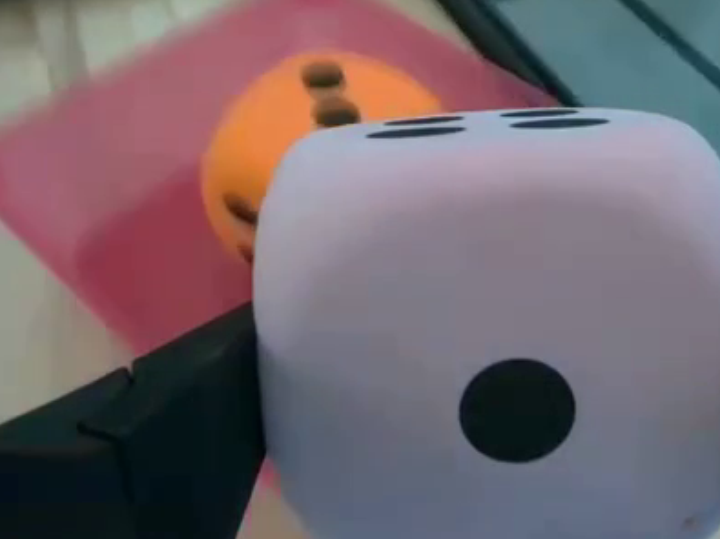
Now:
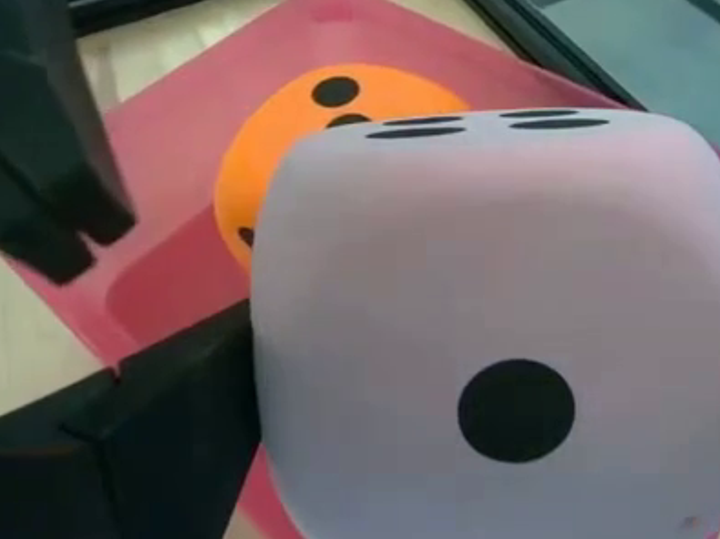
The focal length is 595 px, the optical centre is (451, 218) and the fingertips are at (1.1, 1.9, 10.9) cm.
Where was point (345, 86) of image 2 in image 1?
[331, 75]
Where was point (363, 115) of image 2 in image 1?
[353, 106]
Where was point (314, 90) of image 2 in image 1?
[302, 77]
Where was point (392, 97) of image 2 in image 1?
[376, 89]
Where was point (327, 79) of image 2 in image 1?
[313, 67]
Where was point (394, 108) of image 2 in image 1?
[379, 100]
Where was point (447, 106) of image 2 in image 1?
[425, 101]
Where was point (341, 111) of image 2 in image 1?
[330, 101]
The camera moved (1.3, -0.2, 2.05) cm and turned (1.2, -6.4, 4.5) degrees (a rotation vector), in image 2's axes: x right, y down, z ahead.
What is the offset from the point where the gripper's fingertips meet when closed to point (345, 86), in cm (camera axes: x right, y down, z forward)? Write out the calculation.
Match in image 1: (331, 75)
Lens distortion: small
With the camera's turn undone = (331, 75) rotated by (-1.2, 6.4, -4.5) degrees = (389, 97)
Disparity in x = 389 - 345 = 44 px
Pixels from centre = 389 - 451 = -62 px
Depth = (focal length * move right - pixels from centre * move ahead) / disparity = (595 * 1.3 - (-62) * 2.05) / 44 = (773.5 - (-127.1)) / 44 = 900.6 / 44 = 20.5 cm
Right of the camera = (x - centre x) * depth / focal length = (345 - 451) * 20.5 / 595 = -3.7 cm
Down from the camera = (y - centre y) * depth / focal length = (86 - 218) * 20.5 / 595 = -4.5 cm
From the fingertips = (right, down, depth) - fingertips = (-3.7, -4.5, 20.5) - (1.1, 1.9, 10.9) = (-4.8, -6.4, 9.6) cm
Is that point where the fingertips would close? no
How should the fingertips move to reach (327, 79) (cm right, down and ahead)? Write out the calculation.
Match in image 1: (313, 67)
Lens distortion: small
With the camera's turn undone = (313, 67) rotated by (-1.2, 6.4, -4.5) degrees = (371, 92)
Disparity in x = 371 - 327 = 44 px
Pixels from centre = 371 - 451 = -80 px
Depth = (focal length * move right - pixels from centre * move ahead) / disparity = (595 * 1.3 - (-80) * 2.05) / 44 = (773.5 - (-164)) / 44 = 937.5 / 44 = 21.3 cm
Right of the camera = (x - centre x) * depth / focal length = (327 - 451) * 21.3 / 595 = -4.4 cm
Down from the camera = (y - centre y) * depth / focal length = (79 - 218) * 21.3 / 595 = -5.0 cm
From the fingertips = (right, down, depth) - fingertips = (-4.4, -5.0, 21.3) - (1.1, 1.9, 10.9) = (-5.5, -6.9, 10.4) cm
Is that point where the fingertips would close? no
